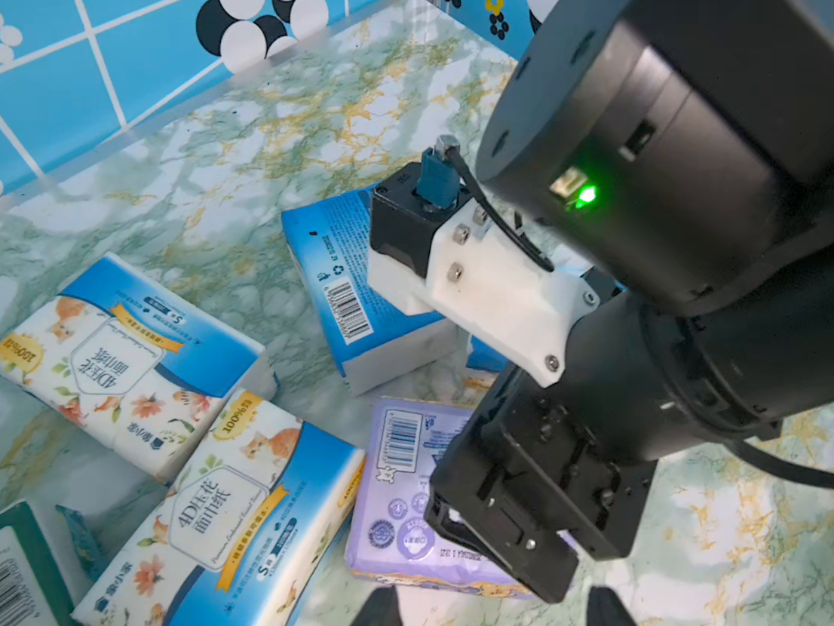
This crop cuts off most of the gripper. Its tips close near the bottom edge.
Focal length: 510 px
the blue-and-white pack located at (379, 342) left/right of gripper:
Left.
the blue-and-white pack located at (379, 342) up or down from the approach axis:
Down.
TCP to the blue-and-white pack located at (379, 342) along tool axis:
24.8 centimetres.
